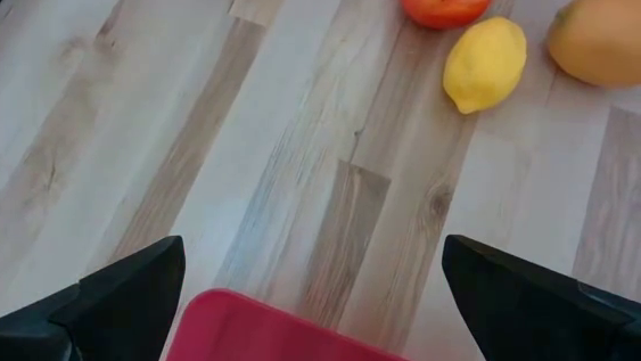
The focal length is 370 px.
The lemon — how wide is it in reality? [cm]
6.4
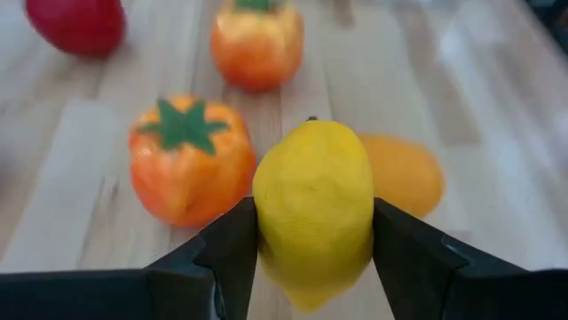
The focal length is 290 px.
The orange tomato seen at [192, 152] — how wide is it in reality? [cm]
6.9
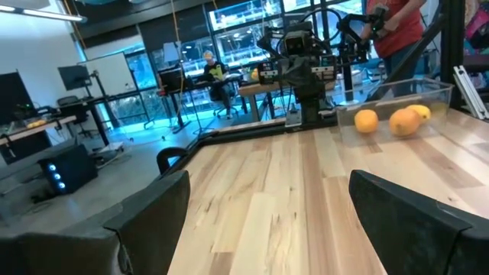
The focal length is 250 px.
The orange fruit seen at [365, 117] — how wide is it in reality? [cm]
4.9
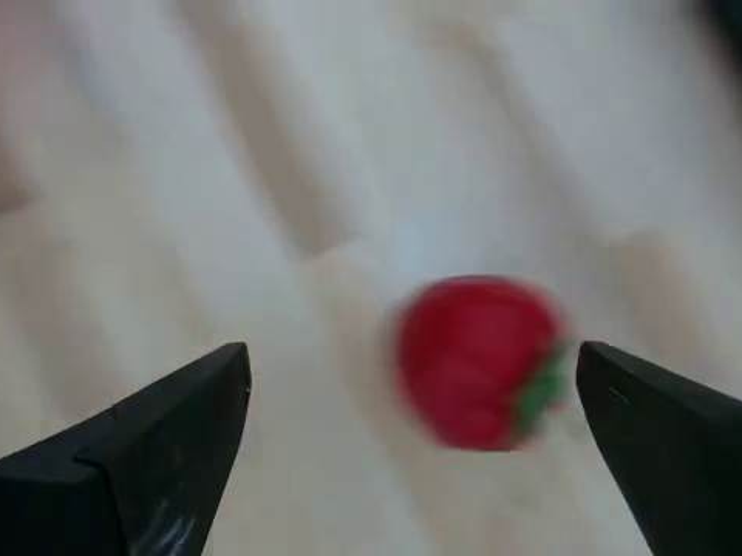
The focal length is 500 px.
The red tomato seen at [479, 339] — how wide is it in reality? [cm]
5.1
